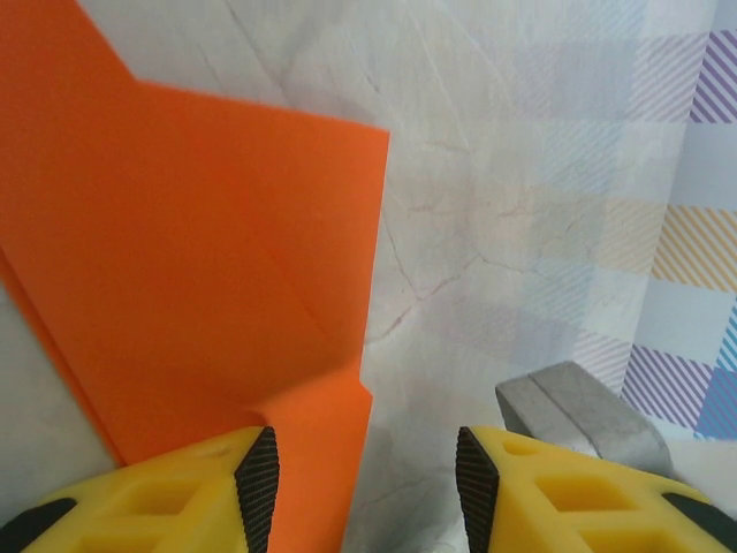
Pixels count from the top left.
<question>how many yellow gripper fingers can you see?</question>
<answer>two</answer>
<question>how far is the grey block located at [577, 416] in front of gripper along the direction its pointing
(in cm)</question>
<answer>I'd say 1.1 cm.</answer>
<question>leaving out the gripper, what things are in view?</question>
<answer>flat orange pieces, a grey blocky object, a marble-look surface, a checked pattern</answer>
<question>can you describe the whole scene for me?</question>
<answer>flat bright orange pieces cover much of the left side, lying on a pale marble-look surface with thin cracks or veins. on the right there's a pastel checked pattern, partly faded under something see-through, and a grey blocky object sits near the bottom. yellow and black gripper fingers reach in from the bottom edge.</answer>
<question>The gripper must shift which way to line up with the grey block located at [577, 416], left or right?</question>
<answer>From what I can see, right.</answer>
